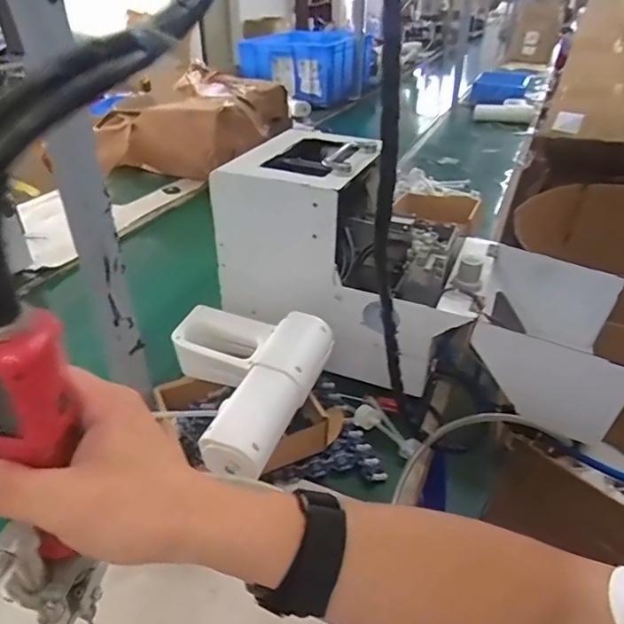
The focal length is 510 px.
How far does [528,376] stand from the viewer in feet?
1.98

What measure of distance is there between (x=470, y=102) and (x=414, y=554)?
7.880ft

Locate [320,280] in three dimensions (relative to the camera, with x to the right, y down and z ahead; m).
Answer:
(0.011, -0.040, 0.652)

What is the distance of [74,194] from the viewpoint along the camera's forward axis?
1.498 ft

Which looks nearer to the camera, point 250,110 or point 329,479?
point 329,479

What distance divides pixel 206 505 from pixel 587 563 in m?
0.23

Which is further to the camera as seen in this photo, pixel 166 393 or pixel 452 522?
pixel 166 393

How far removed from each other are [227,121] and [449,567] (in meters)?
1.27

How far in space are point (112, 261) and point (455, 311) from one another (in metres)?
0.39

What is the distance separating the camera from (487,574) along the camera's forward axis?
280mm

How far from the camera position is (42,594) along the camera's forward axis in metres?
0.28

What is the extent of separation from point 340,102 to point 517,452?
6.171 ft

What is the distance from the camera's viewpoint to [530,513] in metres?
0.80

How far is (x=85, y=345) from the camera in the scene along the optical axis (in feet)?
1.77

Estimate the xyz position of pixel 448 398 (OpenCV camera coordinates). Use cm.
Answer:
(19.6, 12.5, 74.3)

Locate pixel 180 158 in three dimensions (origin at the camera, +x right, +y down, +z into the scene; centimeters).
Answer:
(-34.8, -40.7, 136.0)

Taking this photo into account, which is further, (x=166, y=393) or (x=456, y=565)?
(x=166, y=393)

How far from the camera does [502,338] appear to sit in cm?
58.7

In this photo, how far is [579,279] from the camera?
29.37 inches

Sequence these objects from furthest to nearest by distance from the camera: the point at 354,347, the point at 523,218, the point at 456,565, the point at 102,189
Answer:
the point at 523,218 → the point at 354,347 → the point at 102,189 → the point at 456,565

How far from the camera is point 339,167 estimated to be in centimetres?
61.7

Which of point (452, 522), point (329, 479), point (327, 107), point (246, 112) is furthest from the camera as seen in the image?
point (327, 107)

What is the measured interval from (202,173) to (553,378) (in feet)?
3.47
